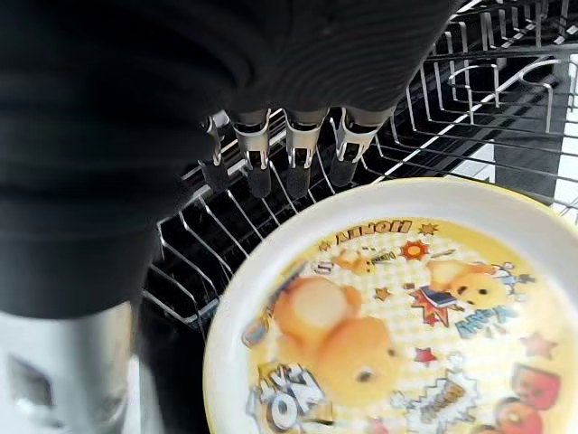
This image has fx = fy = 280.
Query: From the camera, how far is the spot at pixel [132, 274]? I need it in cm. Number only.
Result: 8
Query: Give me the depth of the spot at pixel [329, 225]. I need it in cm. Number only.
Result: 18
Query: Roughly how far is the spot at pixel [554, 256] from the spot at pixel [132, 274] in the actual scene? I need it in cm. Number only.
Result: 20
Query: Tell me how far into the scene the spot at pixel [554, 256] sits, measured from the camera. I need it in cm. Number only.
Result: 15
